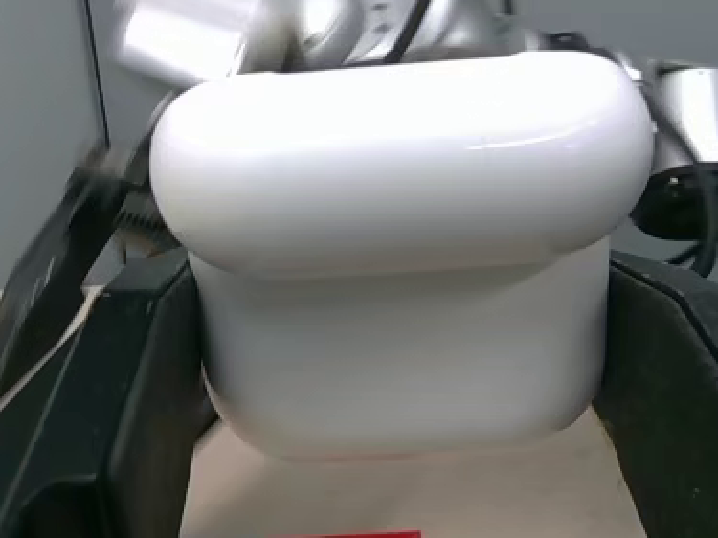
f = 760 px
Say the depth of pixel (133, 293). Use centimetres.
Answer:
8.3 cm
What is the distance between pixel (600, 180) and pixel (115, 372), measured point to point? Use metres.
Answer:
0.050 m
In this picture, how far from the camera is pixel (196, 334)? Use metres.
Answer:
0.093 m
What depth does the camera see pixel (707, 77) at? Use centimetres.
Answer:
36.3 cm
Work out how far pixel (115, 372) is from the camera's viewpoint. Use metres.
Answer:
0.070 m
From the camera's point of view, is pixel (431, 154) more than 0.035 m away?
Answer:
Yes
